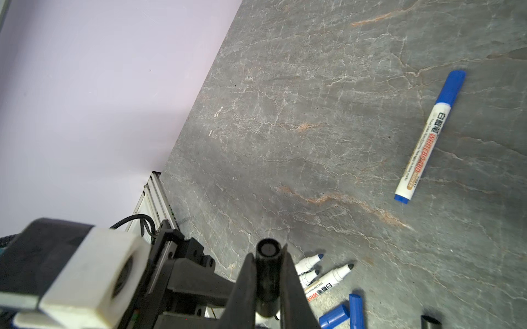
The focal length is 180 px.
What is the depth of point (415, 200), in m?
0.191
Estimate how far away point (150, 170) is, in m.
0.639
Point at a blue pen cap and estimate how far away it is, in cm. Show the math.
Location: (453, 85)
Edge pixels: (444, 102), (459, 70)
Apparent size = sqrt((459 - 444)^2 + (102 - 70)^2) = 35 px
True size ≈ 3.4 cm
Depth = focal length * true size / apparent size = 180 * 3.4 / 35 = 17.5 cm
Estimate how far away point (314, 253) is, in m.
0.244
